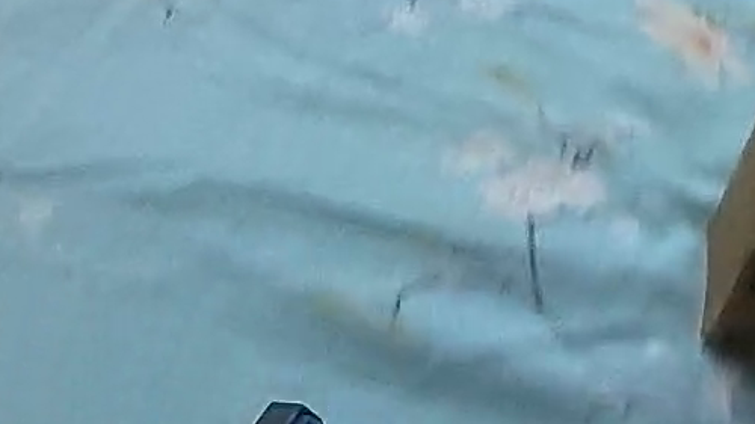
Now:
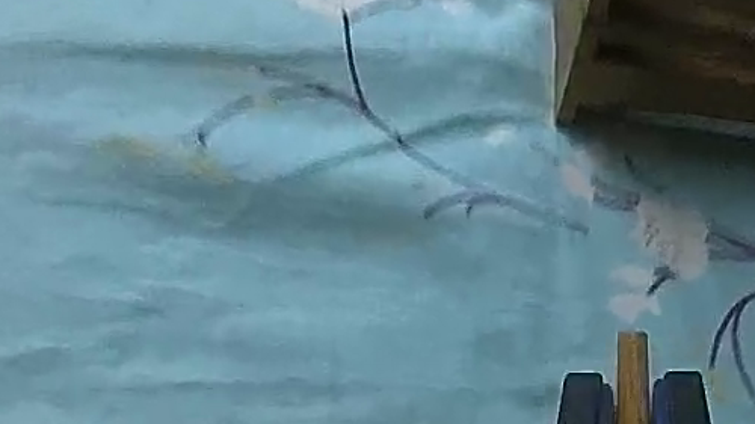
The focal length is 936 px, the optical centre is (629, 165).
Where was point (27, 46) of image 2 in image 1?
[235, 185]
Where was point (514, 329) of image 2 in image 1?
out of view
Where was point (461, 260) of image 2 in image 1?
out of view
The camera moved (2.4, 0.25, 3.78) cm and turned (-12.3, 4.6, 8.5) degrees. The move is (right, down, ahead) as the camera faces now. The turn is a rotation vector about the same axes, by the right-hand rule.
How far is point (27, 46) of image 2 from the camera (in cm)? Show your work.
In image 1: (235, 185)
Lens distortion: too large to triangulate
Depth ~ 22.7 cm
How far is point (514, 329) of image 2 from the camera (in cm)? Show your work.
In image 1: out of view, so can't triangulate
Depth ~ 22.1 cm
